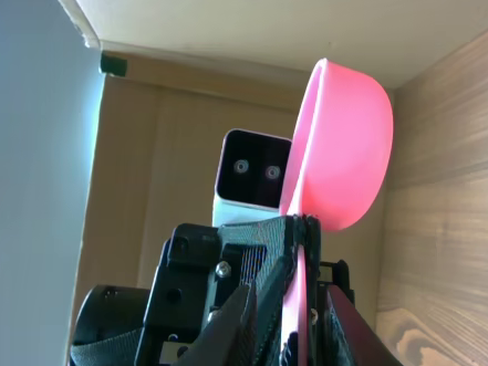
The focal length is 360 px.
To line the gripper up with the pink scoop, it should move 0.017 meters right and 0.029 meters up.
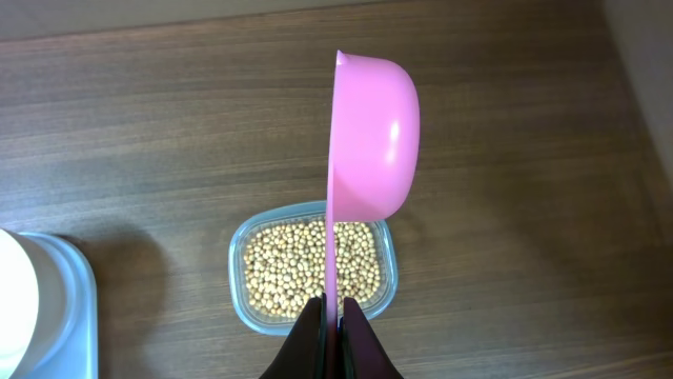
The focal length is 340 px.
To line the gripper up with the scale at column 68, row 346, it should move 0.272 meters left and 0.220 meters down.
